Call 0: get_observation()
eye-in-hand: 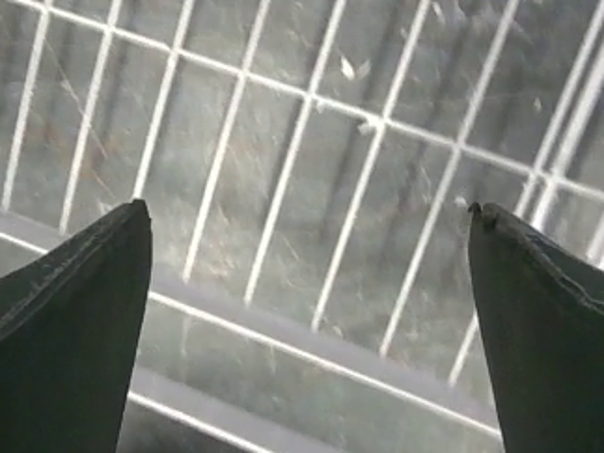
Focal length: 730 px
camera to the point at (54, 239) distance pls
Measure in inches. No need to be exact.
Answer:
14
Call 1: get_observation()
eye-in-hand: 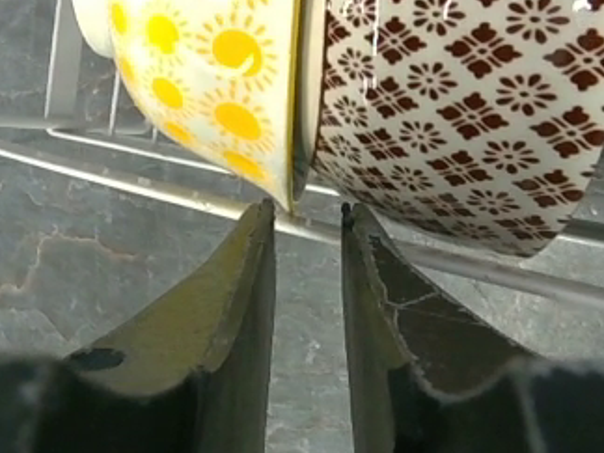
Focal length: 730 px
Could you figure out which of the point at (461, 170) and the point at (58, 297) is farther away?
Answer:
point at (58, 297)
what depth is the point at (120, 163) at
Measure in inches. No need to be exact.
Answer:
14
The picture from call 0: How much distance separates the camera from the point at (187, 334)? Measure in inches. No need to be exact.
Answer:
13
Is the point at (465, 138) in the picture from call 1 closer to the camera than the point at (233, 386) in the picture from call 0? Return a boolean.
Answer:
true
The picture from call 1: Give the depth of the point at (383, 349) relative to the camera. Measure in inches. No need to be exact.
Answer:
3
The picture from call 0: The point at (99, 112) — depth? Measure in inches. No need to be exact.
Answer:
13
